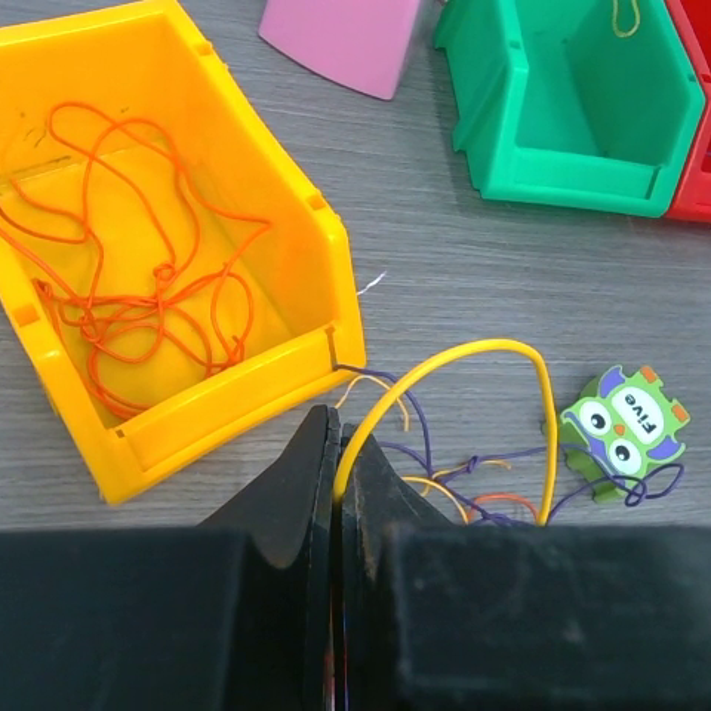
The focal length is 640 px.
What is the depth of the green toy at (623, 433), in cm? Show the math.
Real span ≈ 5.1 cm
Endpoints: (586, 387), (653, 470)
Span in pixels = √((653 - 586)² + (470 - 387)²) = 107 px
Depth = focal length × real span / span in pixels = 640 × 5.1 / 107 = 30.5 cm
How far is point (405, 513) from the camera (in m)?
0.088
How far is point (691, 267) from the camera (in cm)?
40.8
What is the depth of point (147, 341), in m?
0.288
